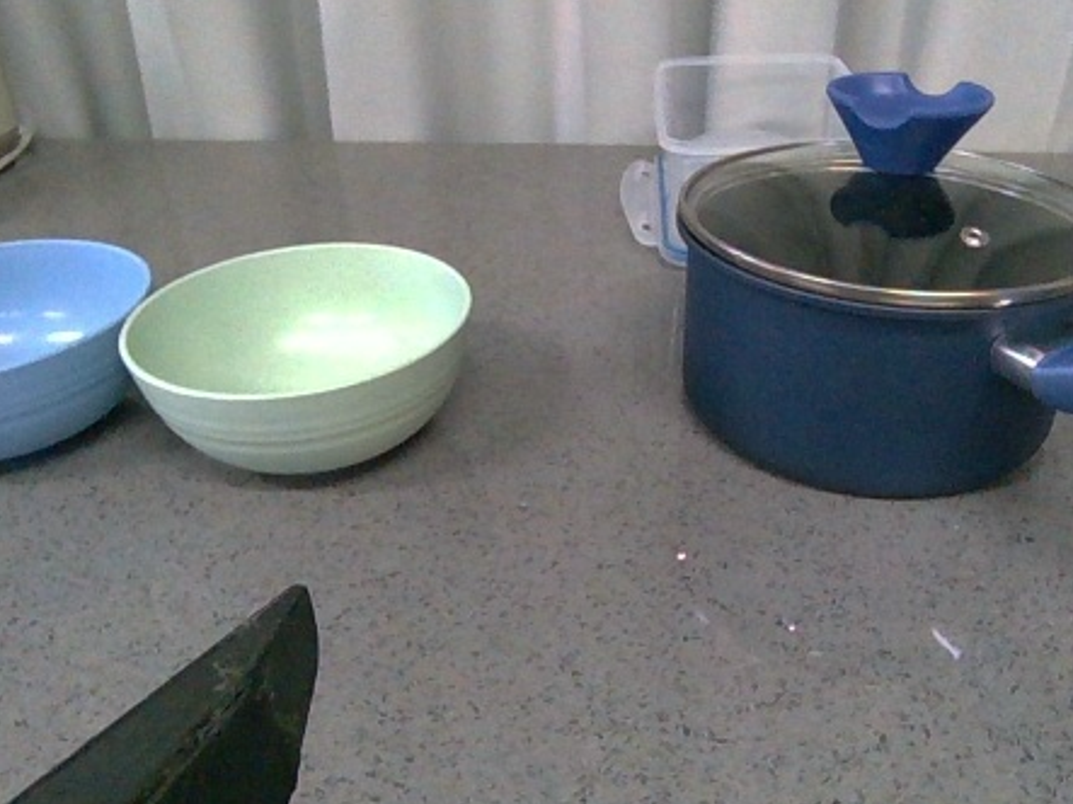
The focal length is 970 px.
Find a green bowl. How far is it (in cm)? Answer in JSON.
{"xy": [306, 359], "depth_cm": 42.7}
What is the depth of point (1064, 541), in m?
0.34
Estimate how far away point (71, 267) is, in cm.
43.6
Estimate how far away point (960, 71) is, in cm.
72.5
